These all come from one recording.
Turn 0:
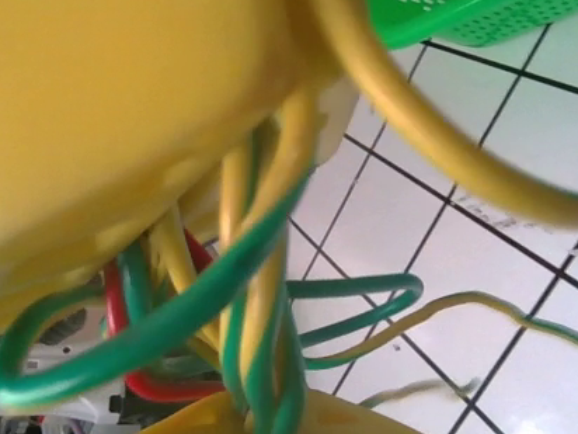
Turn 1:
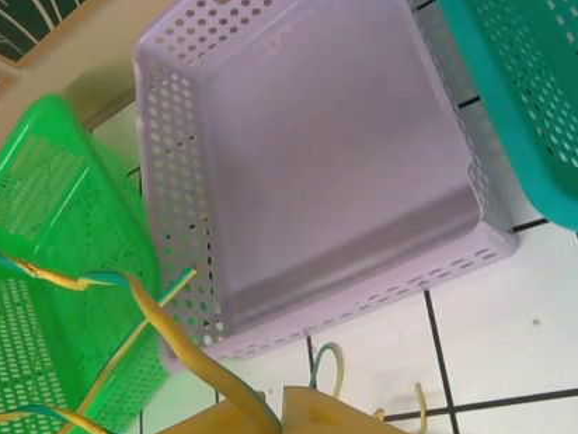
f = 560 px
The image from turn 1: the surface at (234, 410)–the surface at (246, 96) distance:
48 centimeters.
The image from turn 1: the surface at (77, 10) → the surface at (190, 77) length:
15 centimeters.
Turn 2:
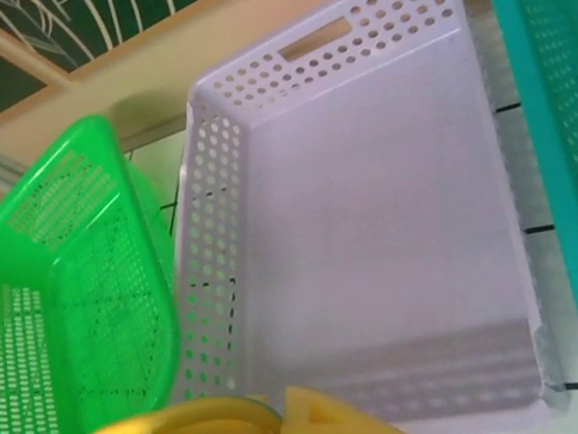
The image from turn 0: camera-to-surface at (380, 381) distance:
42 centimeters.
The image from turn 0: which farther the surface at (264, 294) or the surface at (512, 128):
The surface at (512, 128).
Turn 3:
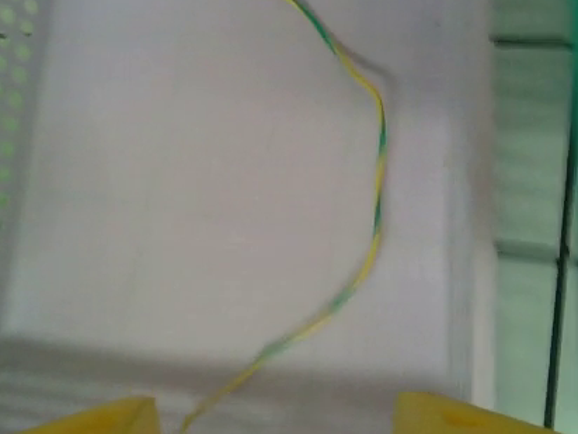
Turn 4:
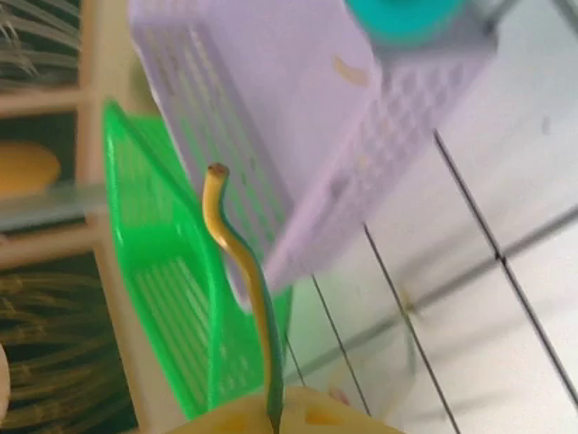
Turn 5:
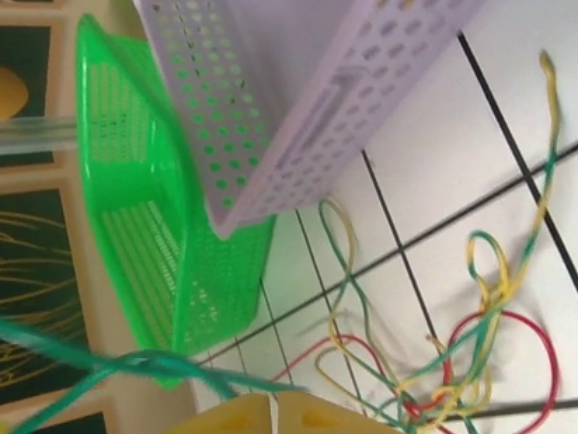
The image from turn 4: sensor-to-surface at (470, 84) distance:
29 centimeters.
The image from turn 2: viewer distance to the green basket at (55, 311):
65 centimeters.
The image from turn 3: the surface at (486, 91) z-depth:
26 centimeters.
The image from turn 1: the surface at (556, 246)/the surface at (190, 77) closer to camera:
The surface at (556, 246).
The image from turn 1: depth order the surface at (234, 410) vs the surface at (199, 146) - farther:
The surface at (199, 146).
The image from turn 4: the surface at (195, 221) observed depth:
44 centimeters.
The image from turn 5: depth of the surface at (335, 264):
40 centimeters.
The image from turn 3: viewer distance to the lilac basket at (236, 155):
29 centimeters.
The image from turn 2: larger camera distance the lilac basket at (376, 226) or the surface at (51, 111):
The surface at (51, 111).
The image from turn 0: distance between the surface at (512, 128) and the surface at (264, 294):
36 centimeters.
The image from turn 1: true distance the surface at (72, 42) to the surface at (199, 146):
22 centimeters.
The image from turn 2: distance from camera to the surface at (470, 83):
44 centimeters.
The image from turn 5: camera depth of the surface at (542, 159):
25 centimeters.
